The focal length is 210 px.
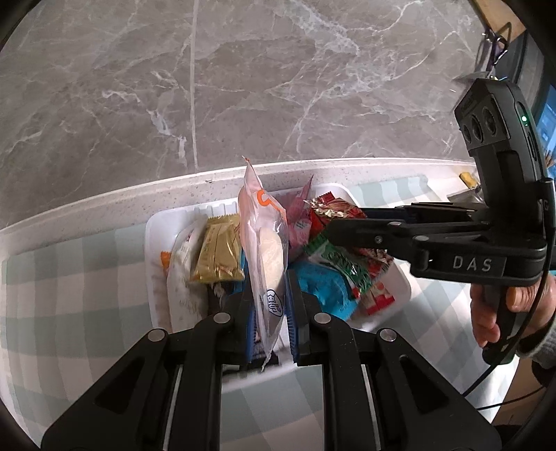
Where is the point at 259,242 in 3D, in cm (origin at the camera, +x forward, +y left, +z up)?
(12.3, 0.7, -1.1)

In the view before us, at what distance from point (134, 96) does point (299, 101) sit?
0.19m

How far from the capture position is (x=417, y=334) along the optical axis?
0.771ft

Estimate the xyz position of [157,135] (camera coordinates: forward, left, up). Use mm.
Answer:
(203, 129, 99)

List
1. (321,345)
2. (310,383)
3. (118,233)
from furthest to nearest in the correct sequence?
(118,233) > (310,383) > (321,345)

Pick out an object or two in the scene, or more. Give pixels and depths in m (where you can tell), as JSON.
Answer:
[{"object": "clear pouch", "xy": [264, 243]}, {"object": "gold wrapper", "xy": [218, 249], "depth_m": 0.213}, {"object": "pale green checked cloth", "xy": [69, 277]}, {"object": "white-edged table", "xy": [180, 194], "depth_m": 0.266}, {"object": "blue packet", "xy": [323, 287], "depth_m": 0.212}]

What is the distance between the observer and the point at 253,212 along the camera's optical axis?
0.441 feet

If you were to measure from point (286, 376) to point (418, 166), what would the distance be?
0.56 meters

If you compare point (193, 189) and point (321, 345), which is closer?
point (321, 345)

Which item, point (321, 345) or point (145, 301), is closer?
point (321, 345)

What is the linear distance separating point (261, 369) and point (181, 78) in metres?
0.29

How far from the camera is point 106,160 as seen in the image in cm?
19.1

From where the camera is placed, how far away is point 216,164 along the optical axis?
10.71 inches

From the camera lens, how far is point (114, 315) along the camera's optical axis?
19.1 cm

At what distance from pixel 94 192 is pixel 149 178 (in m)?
0.09

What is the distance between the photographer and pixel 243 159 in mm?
285

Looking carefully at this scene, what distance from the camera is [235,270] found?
0.20 m

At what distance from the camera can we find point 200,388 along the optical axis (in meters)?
0.04
